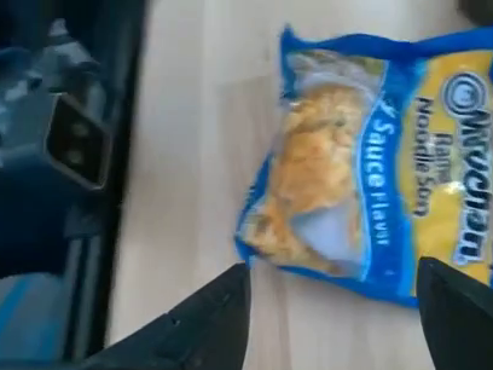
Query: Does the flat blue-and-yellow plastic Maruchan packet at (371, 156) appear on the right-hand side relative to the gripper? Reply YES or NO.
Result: YES
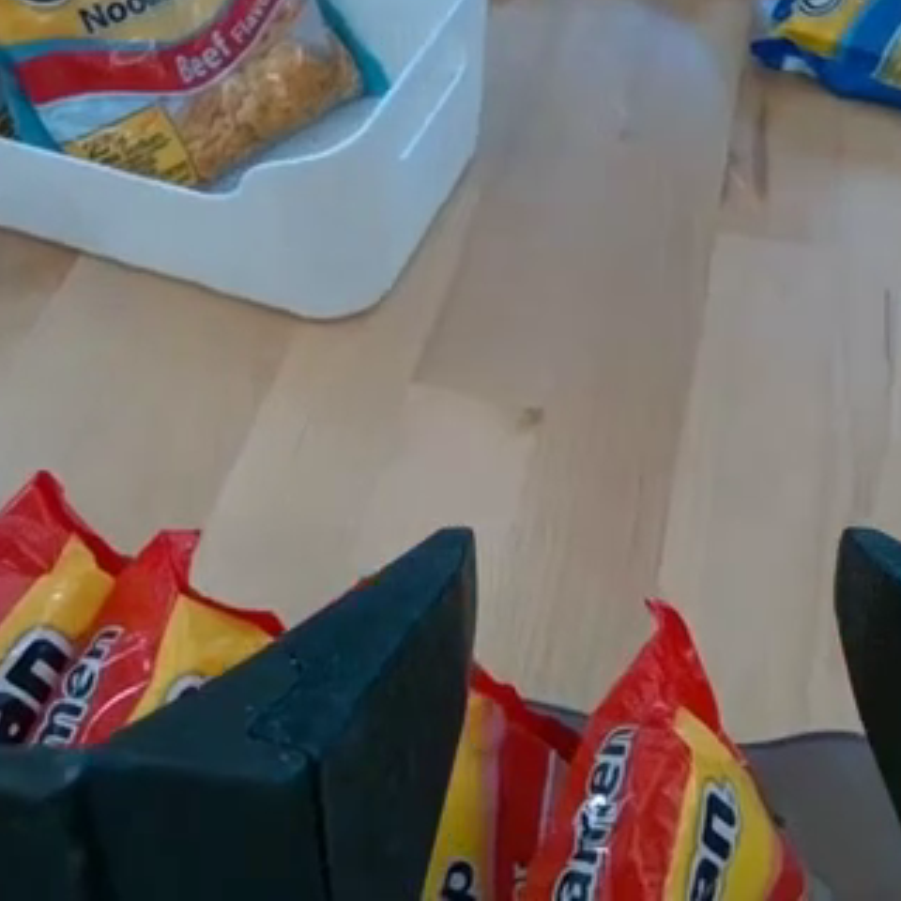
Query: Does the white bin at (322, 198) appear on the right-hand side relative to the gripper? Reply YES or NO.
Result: NO
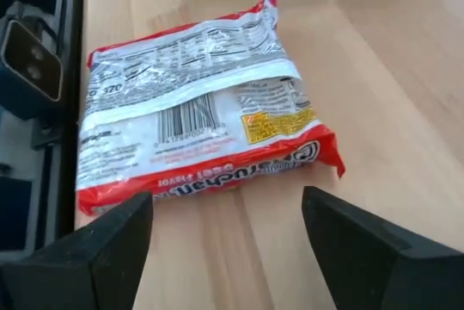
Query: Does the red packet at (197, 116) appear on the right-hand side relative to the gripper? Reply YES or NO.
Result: NO
